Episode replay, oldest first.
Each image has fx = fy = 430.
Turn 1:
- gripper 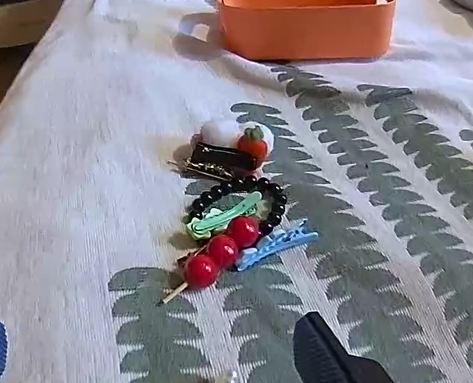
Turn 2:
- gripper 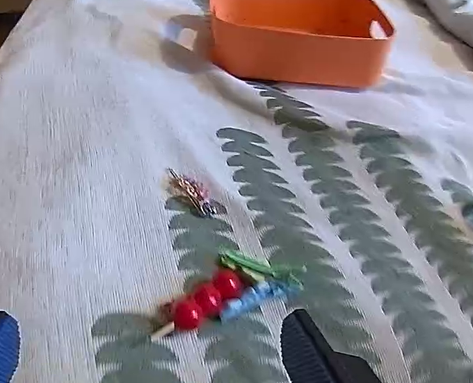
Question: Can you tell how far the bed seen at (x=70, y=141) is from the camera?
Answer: 33.0 centimeters

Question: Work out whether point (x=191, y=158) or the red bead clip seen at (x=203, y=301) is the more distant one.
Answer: Point (x=191, y=158)

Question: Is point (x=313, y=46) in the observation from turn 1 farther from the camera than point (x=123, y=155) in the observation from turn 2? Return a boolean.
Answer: True

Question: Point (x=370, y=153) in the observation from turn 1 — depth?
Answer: 34.2 centimeters

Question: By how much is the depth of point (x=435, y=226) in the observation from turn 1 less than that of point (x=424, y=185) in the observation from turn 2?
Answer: 8.1 centimeters

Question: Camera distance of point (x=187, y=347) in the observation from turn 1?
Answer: 21.4 centimeters

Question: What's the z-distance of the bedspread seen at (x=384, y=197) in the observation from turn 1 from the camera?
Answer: 30.1 centimeters

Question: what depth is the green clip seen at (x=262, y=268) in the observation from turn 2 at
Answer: 27.8 centimeters

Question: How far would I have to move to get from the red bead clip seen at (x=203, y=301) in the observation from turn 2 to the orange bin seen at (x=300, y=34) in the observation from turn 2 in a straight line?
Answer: 27.2 centimeters

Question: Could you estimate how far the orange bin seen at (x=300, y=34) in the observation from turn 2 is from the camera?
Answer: 39.2 centimeters

